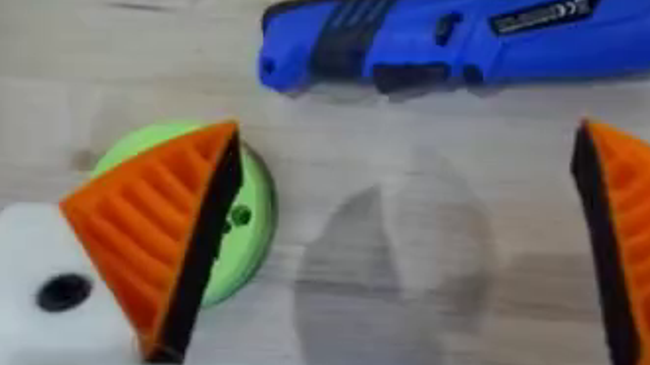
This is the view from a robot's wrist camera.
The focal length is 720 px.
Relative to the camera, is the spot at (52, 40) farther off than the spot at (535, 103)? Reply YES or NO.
YES
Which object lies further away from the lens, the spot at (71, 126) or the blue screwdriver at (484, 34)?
the spot at (71, 126)
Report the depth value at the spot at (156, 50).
15.0 inches
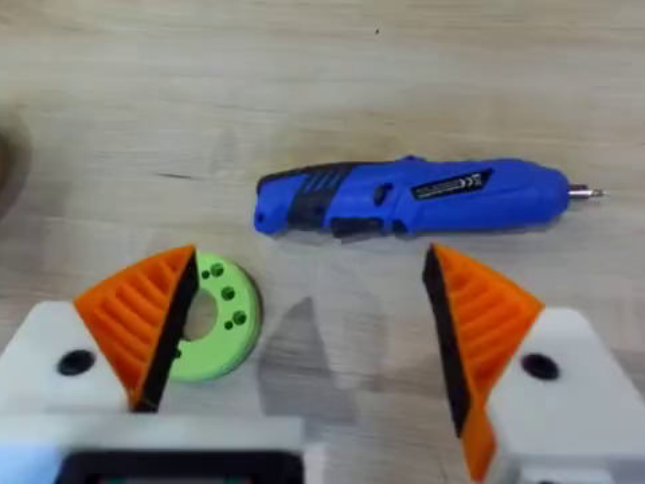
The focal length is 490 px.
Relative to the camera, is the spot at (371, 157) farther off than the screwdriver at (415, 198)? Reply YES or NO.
YES
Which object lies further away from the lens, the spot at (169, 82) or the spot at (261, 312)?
the spot at (169, 82)
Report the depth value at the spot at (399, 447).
12.5 inches
